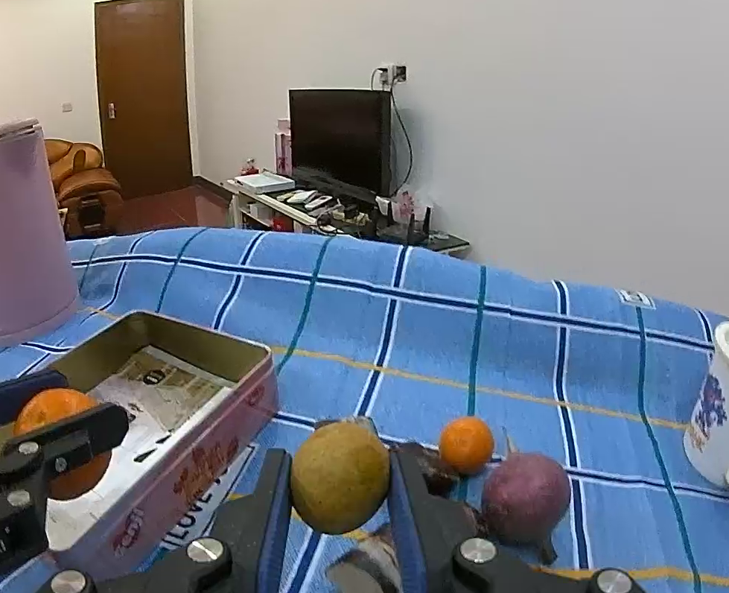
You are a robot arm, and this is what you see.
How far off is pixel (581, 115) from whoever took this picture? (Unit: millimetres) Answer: 1187 millimetres
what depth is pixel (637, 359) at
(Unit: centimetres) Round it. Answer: 34 centimetres
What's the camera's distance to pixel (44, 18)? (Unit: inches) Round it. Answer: 110 inches
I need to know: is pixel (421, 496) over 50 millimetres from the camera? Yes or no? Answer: yes
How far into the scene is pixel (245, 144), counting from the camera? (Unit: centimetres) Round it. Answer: 317 centimetres
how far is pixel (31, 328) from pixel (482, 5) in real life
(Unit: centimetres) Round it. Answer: 161 centimetres
